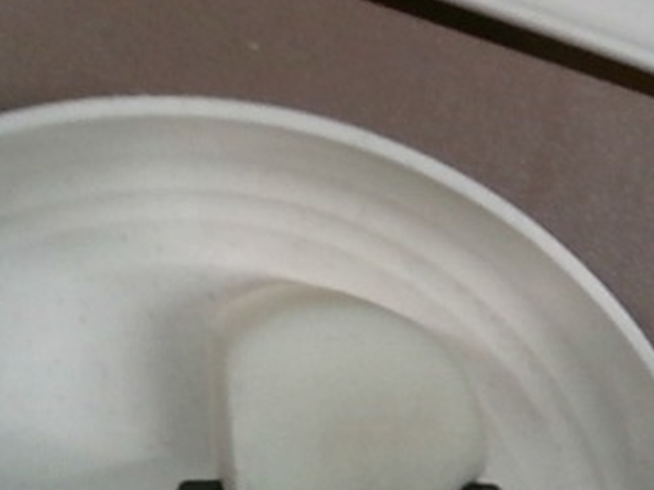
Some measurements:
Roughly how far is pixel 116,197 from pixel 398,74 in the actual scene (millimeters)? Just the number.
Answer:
57
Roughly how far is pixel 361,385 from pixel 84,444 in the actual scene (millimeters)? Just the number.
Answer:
52
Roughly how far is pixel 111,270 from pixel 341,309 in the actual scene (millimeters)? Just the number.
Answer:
41
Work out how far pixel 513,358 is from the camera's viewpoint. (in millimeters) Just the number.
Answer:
176
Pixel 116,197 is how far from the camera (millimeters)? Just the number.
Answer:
163
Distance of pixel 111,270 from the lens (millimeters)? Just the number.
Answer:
169
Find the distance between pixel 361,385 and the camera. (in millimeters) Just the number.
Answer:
158
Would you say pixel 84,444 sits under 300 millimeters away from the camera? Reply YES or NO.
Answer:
YES
